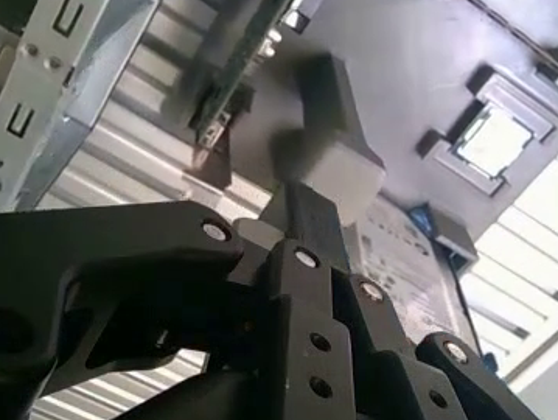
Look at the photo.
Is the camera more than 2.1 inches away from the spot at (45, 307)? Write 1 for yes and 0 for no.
1
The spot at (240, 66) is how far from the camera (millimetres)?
282 millimetres
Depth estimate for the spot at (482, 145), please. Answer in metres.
0.36 metres
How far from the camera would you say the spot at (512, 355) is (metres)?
0.46 metres
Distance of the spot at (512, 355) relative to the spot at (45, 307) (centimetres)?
45 centimetres
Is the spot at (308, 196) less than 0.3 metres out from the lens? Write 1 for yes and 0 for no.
1
